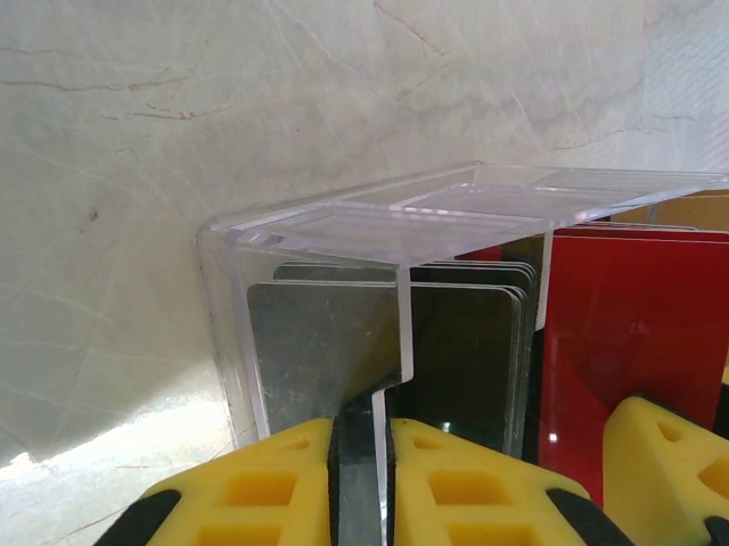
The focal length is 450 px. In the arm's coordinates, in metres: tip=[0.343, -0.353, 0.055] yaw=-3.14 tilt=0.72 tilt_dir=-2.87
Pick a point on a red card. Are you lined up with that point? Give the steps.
Red card: pixel (639, 306)
Spot straight below the gripper: (353, 437)
Gap right in the image: about 0.055 m
Gap up in the image: about 0.025 m
Image right, in the arm's axes = (cos(yaw), sin(yaw)) = (cos(-3.14), sin(-3.14)) = (-1.000, -0.002)
Image up, in the arm's axes = (-sin(yaw), cos(yaw)) = (0.002, -1.000)
Move = gap right * image right + gap up * image up = 0.055 * (-1.000, -0.002) + 0.025 * (0.002, -1.000) = (-0.055, -0.025) m
Goal = tip + move = (0.343, -0.353) + (-0.055, -0.025) = (0.288, -0.378) m
Length of the move = sqrt((-0.055)^2 + (-0.025)^2) = 0.060 m
Lined up (within 0.02 m)? 0.060 >= 0.02, so no
